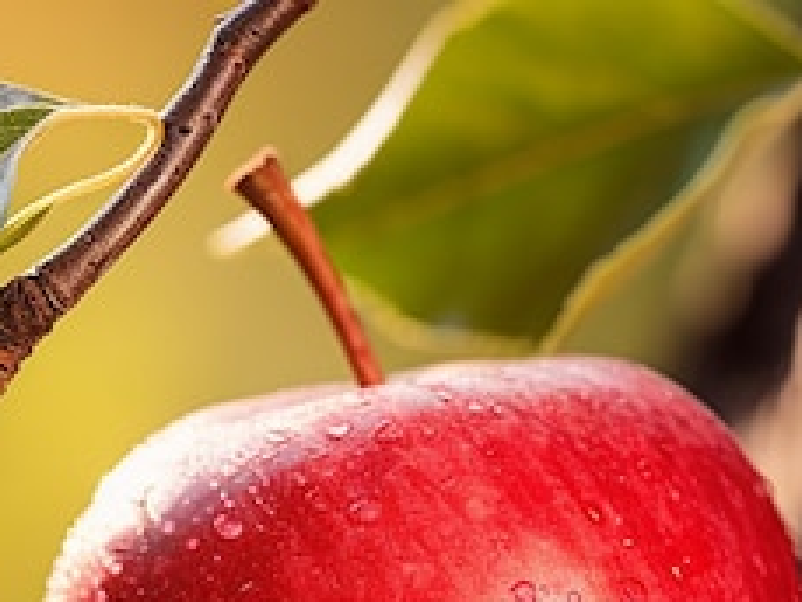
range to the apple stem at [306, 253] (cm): 42
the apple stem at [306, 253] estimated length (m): 0.03
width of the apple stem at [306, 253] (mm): 3
